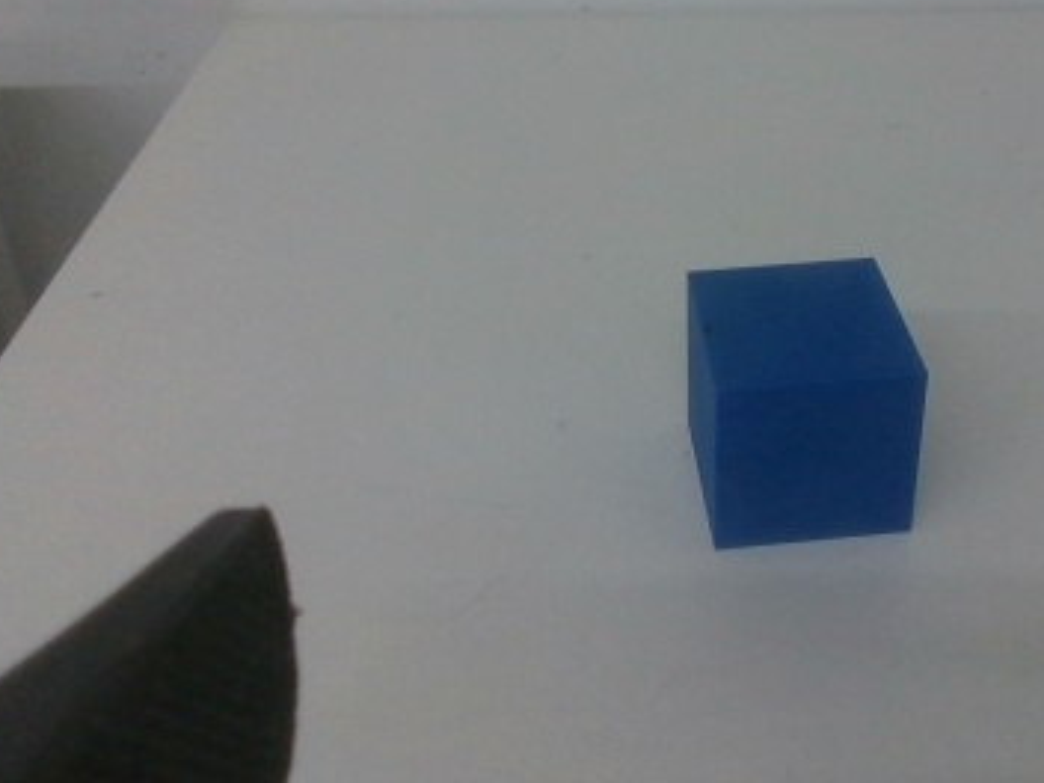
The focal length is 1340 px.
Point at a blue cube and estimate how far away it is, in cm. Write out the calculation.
Position in the image: (808, 378)
Opposite edges: (798, 263), (818, 539)
Size in pixels = sqrt((818 - 798)**2 + (539 - 263)**2) = 277 px
True size ~ 6.9 cm
Distance from the camera = focal length * true size / size in pixels = 1340 * 6.9 / 277 = 33.4 cm
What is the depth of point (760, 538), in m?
0.335
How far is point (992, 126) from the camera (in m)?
0.535
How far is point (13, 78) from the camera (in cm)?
66.1
